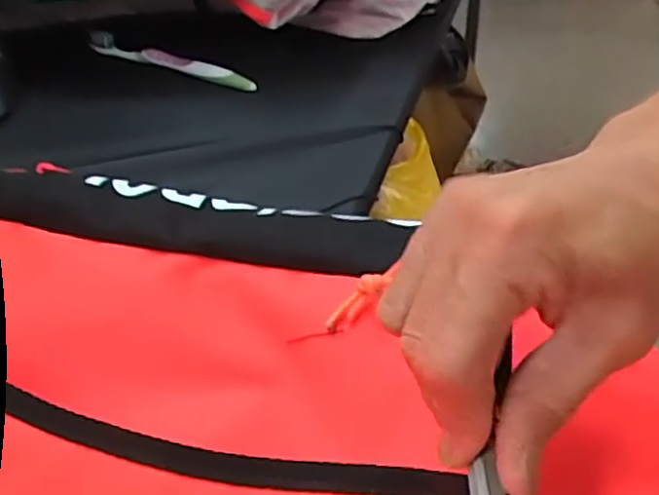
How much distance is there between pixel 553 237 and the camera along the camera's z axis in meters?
0.192

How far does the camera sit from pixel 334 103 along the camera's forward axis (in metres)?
0.543

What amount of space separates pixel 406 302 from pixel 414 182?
0.553m

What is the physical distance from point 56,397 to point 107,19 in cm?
42.6

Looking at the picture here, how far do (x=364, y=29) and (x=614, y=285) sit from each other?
1.527 ft

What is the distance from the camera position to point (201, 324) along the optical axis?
0.337 meters

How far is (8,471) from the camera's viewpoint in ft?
0.825

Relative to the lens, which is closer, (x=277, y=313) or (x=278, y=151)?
(x=277, y=313)

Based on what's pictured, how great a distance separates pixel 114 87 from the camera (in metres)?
0.599

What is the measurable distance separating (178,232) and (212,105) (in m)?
0.207

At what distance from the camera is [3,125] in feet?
1.814

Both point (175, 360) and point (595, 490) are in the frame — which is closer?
point (595, 490)

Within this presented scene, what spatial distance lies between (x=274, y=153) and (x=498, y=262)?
1.048ft

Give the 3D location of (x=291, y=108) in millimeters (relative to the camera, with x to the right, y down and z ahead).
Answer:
(-30, -110, 544)

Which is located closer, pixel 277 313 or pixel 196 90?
pixel 277 313

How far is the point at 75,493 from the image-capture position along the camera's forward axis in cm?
24.2

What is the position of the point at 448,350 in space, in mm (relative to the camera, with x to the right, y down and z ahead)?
(33, 29, 192)

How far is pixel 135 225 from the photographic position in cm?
37.5

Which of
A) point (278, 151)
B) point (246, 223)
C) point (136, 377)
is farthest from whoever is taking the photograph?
point (278, 151)

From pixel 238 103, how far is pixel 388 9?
0.535 ft

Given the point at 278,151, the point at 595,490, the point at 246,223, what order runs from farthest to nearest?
the point at 278,151
the point at 246,223
the point at 595,490

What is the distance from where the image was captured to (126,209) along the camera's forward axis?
1.263 feet

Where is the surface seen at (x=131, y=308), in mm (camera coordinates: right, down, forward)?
(-98, 30, 339)
